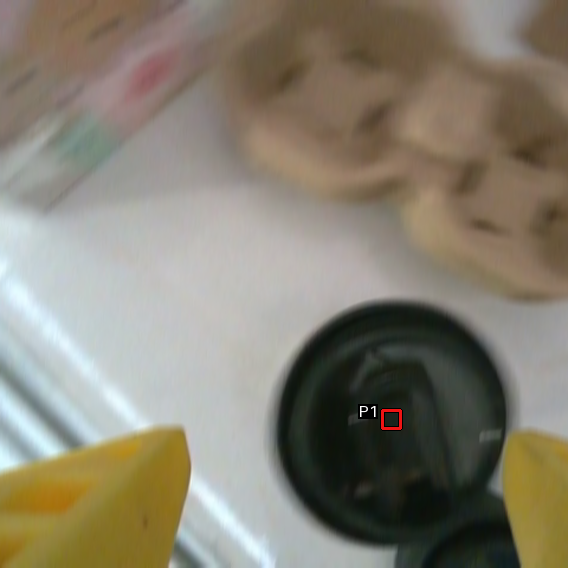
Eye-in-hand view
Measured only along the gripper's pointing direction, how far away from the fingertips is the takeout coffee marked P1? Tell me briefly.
Around 5.2 cm to go.
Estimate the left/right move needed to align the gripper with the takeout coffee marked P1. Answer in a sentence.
It's 1.6 cm to the right.
